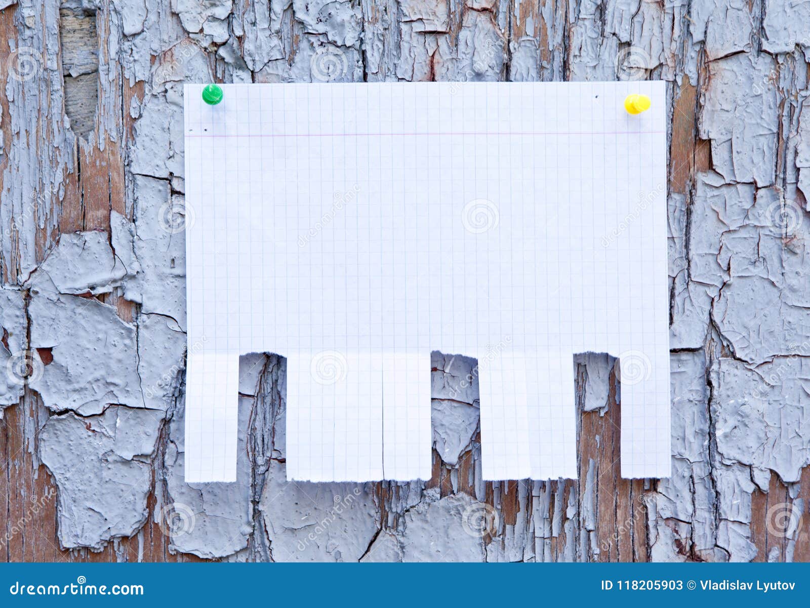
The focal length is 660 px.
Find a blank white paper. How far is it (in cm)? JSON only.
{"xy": [424, 266], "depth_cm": 28.2}
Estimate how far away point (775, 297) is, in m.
0.287
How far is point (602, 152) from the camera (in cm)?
28.1
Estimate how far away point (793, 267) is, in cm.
28.7
